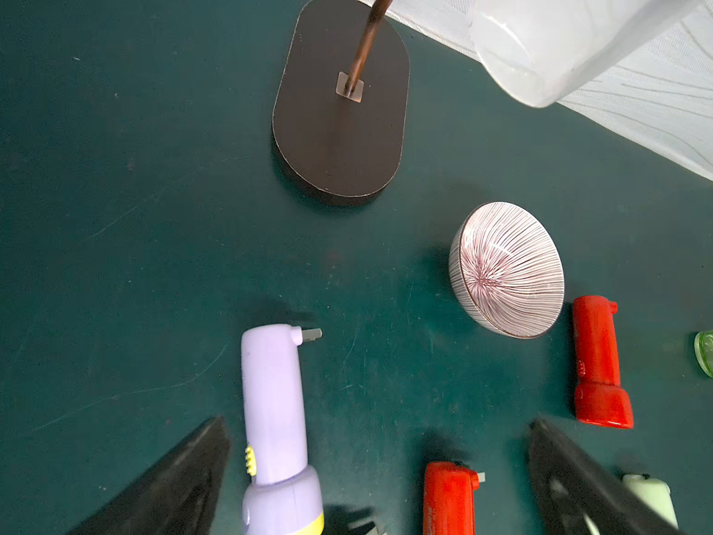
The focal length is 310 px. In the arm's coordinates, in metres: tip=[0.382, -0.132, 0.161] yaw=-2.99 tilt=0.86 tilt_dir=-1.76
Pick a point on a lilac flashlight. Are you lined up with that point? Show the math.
Lilac flashlight: pixel (273, 404)
Spot straight below the gripper: (306, 402)
Offset right in the image ≈ -0.026 m
Offset up in the image ≈ 0.003 m
Image right, in the arm's axes = (cos(yaw), sin(yaw)) = (cos(-2.99), sin(-2.99)) = (-0.989, -0.151)
Image up, in the arm's axes = (-sin(yaw), cos(yaw)) = (0.151, -0.989)
Move = offset right × image right + offset up × image up = -0.026 × (-0.989, -0.151) + 0.003 × (0.151, -0.989) = (0.026, 0.001) m
Target = tip + move = (0.382, -0.132) + (0.026, 0.001) = (0.408, -0.131) m
Length of the move = √(0.026² + 0.001²) = 0.026 m
Lined up (within 0.02 m)? 0.026 ≥ 0.02, so no
